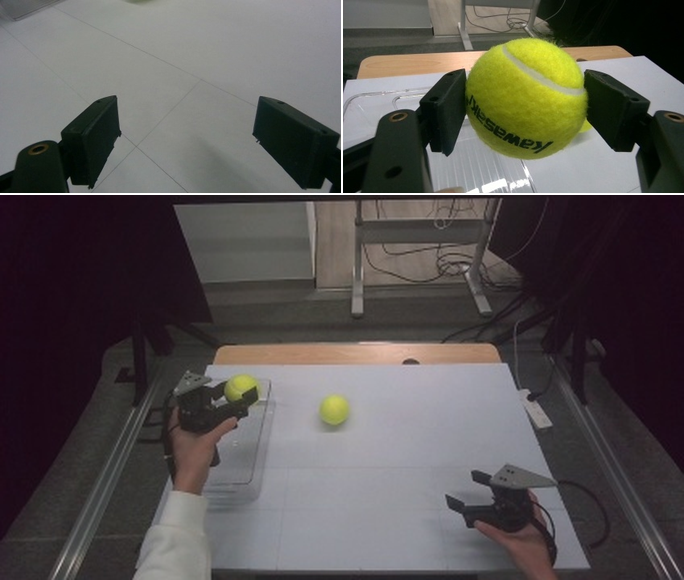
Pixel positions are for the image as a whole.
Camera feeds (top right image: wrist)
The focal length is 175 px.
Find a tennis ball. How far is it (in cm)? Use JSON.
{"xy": [525, 98], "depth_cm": 8.1}
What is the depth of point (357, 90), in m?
0.280
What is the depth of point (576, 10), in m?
1.719
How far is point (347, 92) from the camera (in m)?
0.273
